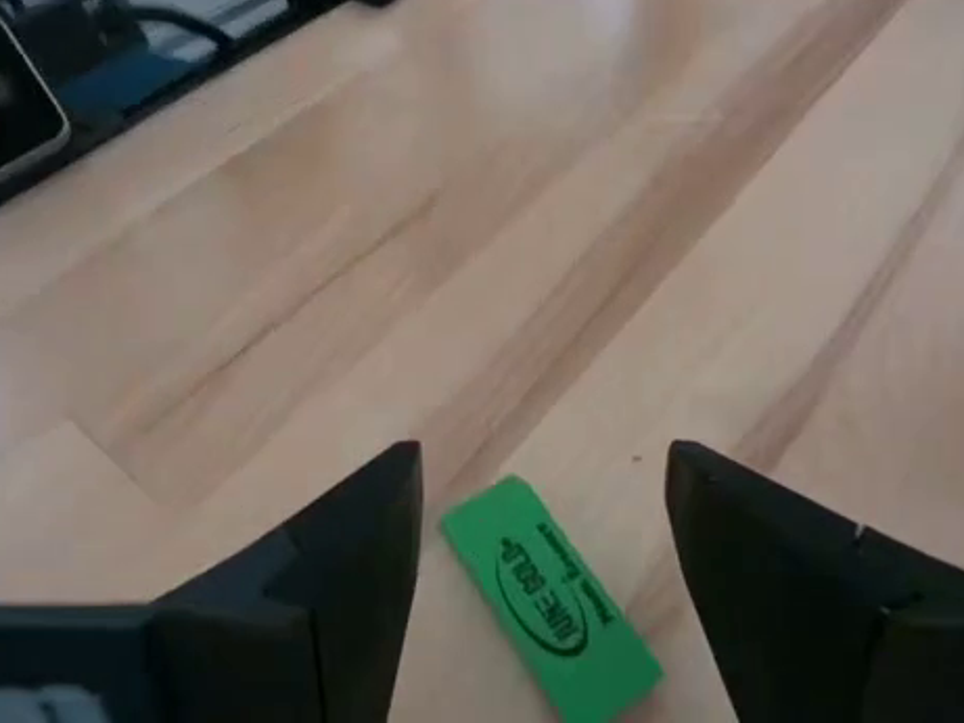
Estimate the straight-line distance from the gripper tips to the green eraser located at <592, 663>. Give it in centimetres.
3.8 cm
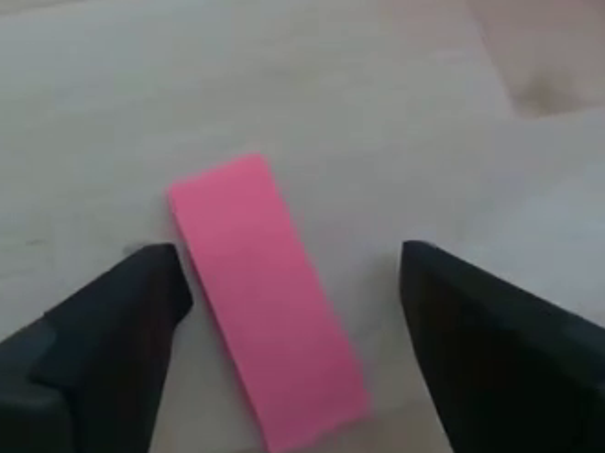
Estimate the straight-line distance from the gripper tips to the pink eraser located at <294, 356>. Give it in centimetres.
2.0 cm
